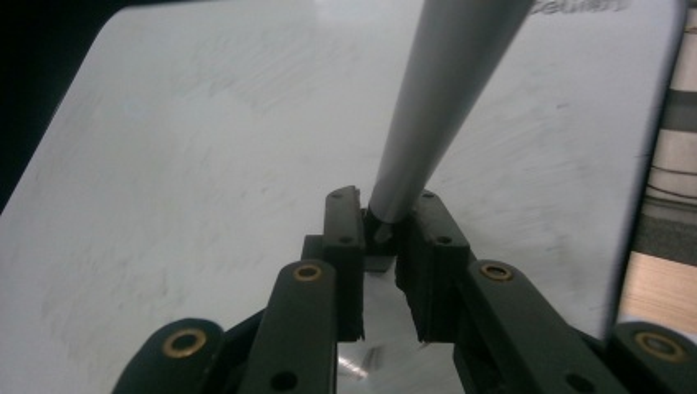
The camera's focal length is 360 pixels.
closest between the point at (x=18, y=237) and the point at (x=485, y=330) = the point at (x=485, y=330)
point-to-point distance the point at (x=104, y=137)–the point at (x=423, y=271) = 26.2 centimetres
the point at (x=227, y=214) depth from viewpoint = 16.8 centimetres
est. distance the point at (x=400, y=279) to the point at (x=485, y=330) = 3.5 centimetres
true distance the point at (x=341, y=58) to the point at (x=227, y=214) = 9.0 centimetres
